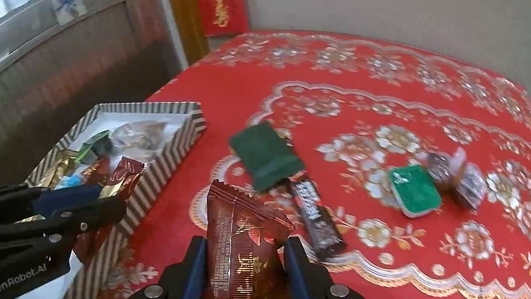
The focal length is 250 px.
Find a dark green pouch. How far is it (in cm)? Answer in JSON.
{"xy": [270, 161], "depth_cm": 24.3}
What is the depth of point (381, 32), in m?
0.489
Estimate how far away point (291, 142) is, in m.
0.277
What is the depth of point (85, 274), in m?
0.173
